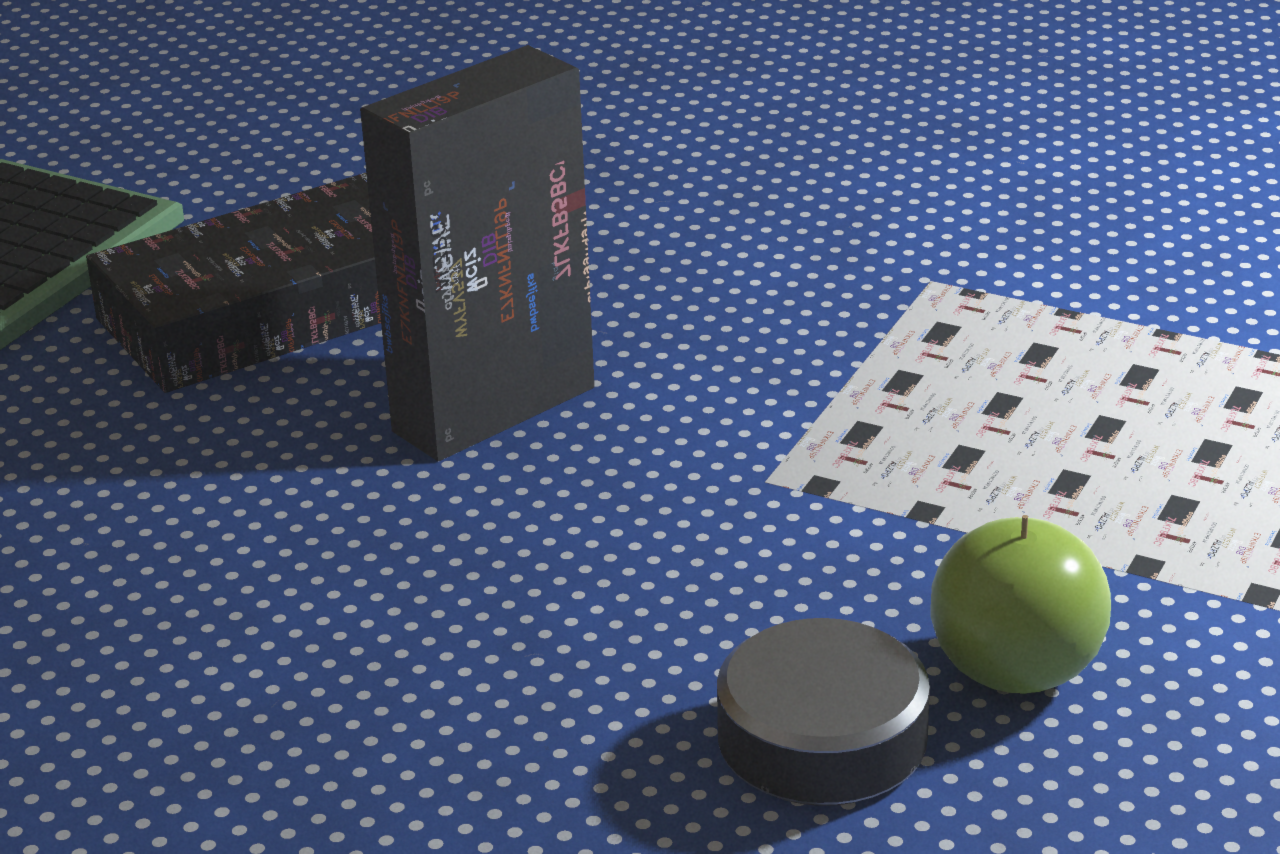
Are the camera and the surface at (360, 217) separated by more than 3.3 m? Return a boolean. Answer: false
What distance separates the can @ (823, 711) from the camera? I need it in meters. Answer: 1.03 m
Roughly how far is the box @ (480, 248) from the can @ (823, 711) in the actual scene? I need it in meters. Answer: 0.31 m
If I'm looking through this camera, how far away is the box @ (480, 248)? I need it in meters. Answer: 1.22 m
Assess if the surface at (1062, 397) is at a larger distance from the camera than the surface at (815, 774). Return a boolean. Answer: true
Camera-to-surface at (359, 804) range? I need it in meters. Answer: 1.05 m
What distance separates the surface at (1117, 252) from the camera? I need it in meters. Answer: 1.41 m
Is the surface at (98, 139) or is the surface at (1185, 600) the farther one from the camera? Answer: the surface at (98, 139)
